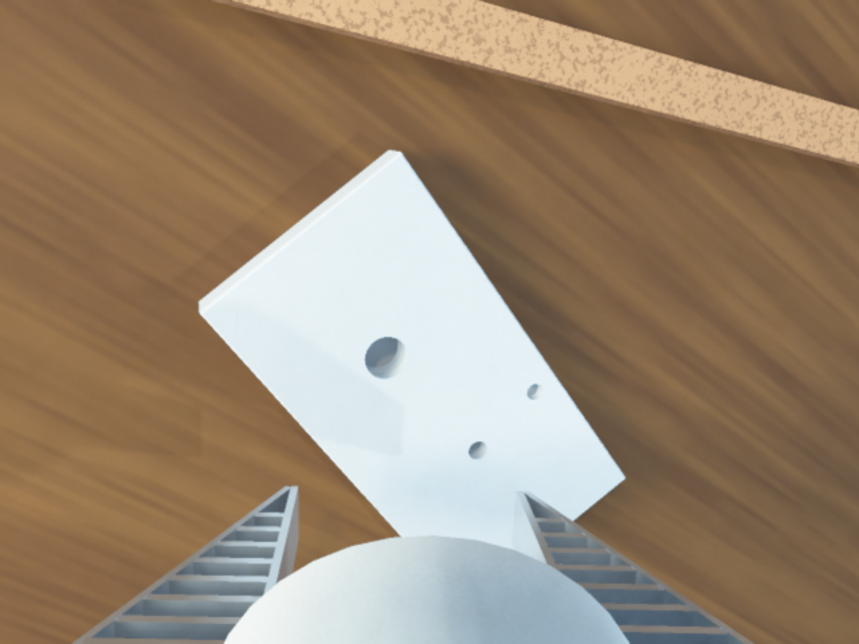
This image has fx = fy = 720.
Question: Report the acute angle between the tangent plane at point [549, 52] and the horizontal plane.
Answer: roughly 0°

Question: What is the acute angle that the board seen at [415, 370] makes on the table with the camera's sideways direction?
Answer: roughly 55°

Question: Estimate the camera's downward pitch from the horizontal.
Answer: roughly 66°

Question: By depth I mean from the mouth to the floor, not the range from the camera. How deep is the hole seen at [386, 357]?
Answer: roughly 1 centimetre

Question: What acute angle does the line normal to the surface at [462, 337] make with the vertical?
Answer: roughly 0°

